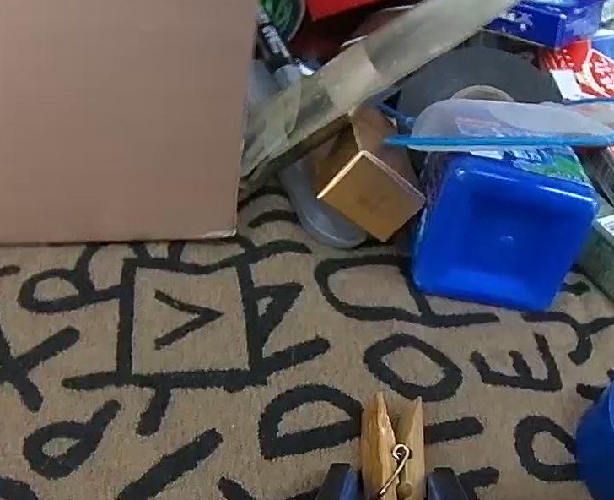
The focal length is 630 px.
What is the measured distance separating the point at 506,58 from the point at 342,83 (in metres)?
0.110

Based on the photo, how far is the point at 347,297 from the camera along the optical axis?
0.714ft

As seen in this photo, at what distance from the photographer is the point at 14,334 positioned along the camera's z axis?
0.182m

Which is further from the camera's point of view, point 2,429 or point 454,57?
point 454,57

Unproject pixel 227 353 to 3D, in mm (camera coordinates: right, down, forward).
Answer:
(-25, 31, 189)

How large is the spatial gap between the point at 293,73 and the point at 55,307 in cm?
16.5

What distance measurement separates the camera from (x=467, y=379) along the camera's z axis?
19.5 cm

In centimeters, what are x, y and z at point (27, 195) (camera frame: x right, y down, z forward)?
(-9.7, -2.1, 20.2)

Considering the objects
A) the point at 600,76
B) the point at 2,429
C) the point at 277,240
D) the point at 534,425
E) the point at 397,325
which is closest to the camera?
the point at 2,429

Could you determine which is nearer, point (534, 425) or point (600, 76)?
point (534, 425)

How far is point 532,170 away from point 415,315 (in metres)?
0.065

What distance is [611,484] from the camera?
158 mm

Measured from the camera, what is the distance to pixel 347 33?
36.4 cm

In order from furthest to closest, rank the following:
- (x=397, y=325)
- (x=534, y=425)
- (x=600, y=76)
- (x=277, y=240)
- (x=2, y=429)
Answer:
(x=600, y=76) > (x=277, y=240) > (x=397, y=325) > (x=534, y=425) > (x=2, y=429)

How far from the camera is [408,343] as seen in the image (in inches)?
8.05

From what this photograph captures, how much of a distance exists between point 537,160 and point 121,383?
0.505ft

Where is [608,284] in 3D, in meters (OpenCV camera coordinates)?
(0.126, 0.012, 0.243)

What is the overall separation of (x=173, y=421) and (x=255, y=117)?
0.127 metres

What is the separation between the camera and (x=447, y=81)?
283 mm

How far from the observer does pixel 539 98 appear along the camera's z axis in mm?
275

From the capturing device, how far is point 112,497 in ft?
0.478

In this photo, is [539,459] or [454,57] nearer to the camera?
[539,459]
